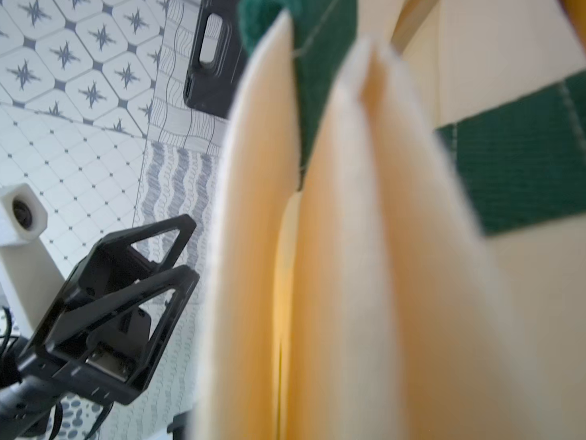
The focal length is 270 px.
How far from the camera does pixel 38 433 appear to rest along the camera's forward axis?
19.9 cm

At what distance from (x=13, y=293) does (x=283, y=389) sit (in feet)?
0.64

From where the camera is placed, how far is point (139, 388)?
0.548 feet

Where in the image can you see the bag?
[376, 264]

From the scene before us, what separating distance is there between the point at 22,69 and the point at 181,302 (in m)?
0.62

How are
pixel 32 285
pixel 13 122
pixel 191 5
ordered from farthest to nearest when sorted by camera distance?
1. pixel 191 5
2. pixel 13 122
3. pixel 32 285

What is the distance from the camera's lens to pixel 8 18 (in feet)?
1.49

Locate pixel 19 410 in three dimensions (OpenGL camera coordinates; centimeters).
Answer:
(-19.1, -12.4, -18.0)

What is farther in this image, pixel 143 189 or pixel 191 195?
pixel 191 195

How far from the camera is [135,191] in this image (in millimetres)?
581

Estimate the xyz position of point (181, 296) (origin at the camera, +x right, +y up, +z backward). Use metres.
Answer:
(-0.073, -0.046, -0.173)

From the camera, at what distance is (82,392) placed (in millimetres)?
164

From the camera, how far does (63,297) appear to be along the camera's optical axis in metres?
0.18

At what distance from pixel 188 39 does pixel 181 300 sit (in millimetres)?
650

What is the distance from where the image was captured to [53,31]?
48.6 cm

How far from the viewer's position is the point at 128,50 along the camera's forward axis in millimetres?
550

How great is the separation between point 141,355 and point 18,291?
3.27 inches

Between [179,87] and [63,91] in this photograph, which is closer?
[63,91]
